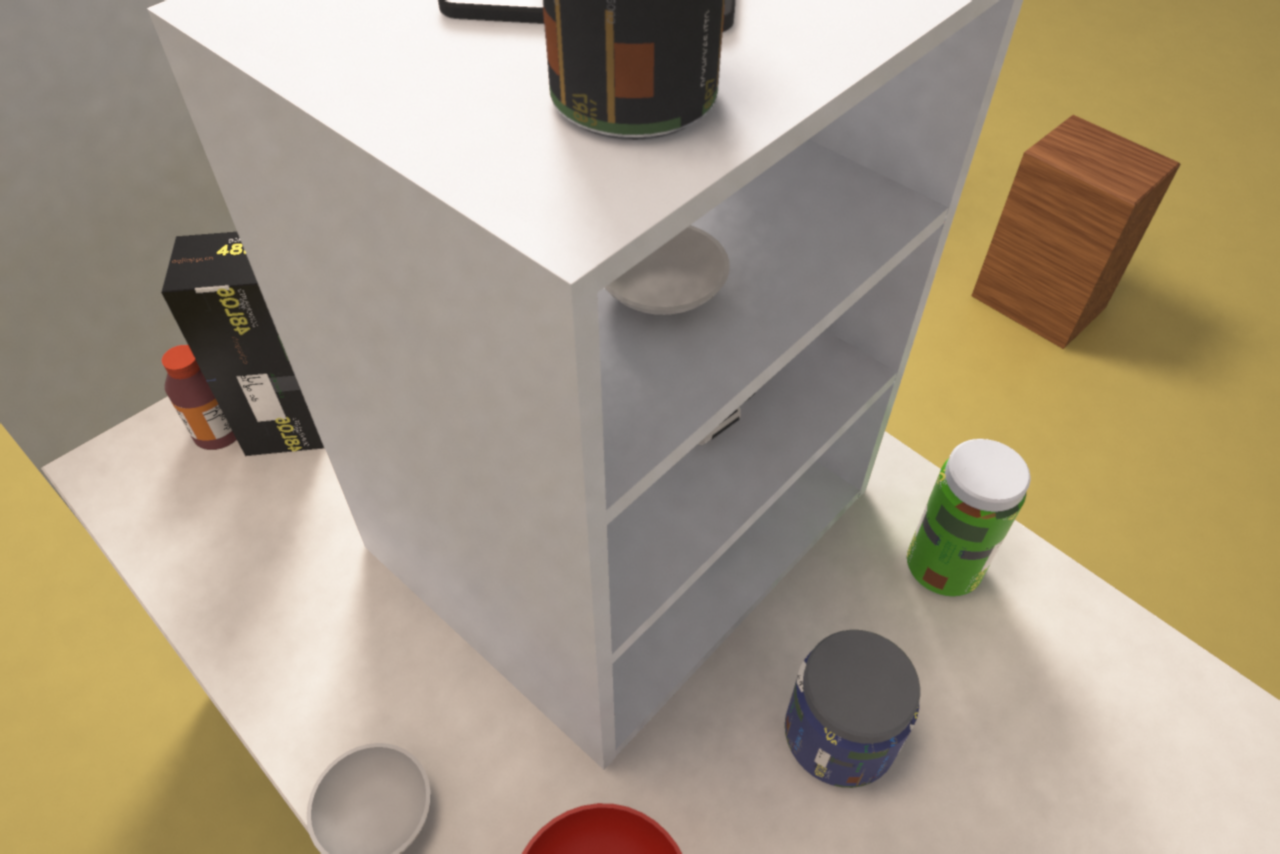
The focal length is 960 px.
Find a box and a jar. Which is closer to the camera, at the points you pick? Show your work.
Box: at (237, 344), depth ≈ 80.4 cm
Jar: at (852, 708), depth ≈ 65.9 cm
Comparison: 65.9 < 80.4
Answer: jar
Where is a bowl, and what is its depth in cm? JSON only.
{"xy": [675, 275], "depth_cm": 58.2}
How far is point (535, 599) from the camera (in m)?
0.597
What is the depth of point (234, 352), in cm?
81.0
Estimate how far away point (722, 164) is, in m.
0.394
